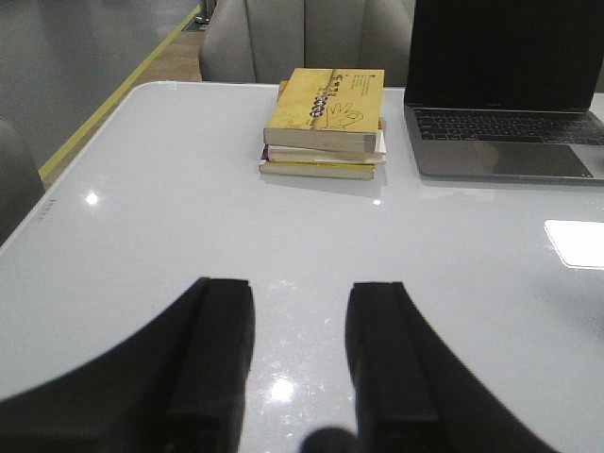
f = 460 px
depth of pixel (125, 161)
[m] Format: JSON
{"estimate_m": 0.642}
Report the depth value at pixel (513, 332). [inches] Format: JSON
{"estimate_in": 16.5}
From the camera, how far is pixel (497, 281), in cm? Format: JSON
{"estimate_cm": 46.9}
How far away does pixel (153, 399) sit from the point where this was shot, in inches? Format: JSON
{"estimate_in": 2.8}
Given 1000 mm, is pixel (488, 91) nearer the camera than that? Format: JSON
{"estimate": true}
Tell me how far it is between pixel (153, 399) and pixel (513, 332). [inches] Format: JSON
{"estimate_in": 16.4}
